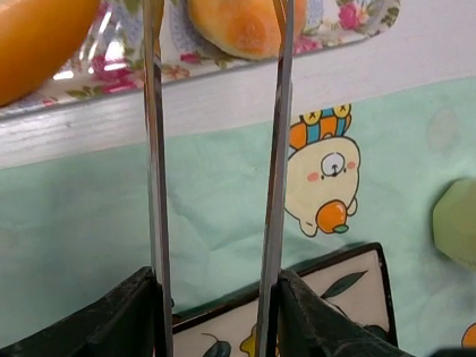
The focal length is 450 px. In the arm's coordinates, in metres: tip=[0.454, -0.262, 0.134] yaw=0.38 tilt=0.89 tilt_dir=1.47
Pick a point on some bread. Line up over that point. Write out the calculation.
Bread: at (239, 5)
Where the gripper would land: (126, 236)
Gap right in the picture ≈ 0.048 m
Gap up in the picture ≈ 0.117 m
Picture right, in the arm's axes = (cos(yaw), sin(yaw)) = (cos(0.38), sin(0.38)) = (0.929, 0.371)
Picture up, in the arm's axes = (-sin(yaw), cos(yaw)) = (-0.371, 0.929)
Move = gap right * picture right + gap up * picture up = 0.048 * (0.929, 0.371) + 0.117 * (-0.371, 0.929) = (0.001, 0.127) m
Target = tip + move = (0.454, -0.262) + (0.001, 0.127) = (0.455, -0.135) m
Length of the move = sqrt(0.001^2 + 0.127^2) = 0.127 m
Lined up before the move (within 0.02 m)? 0.127 >= 0.02, so no
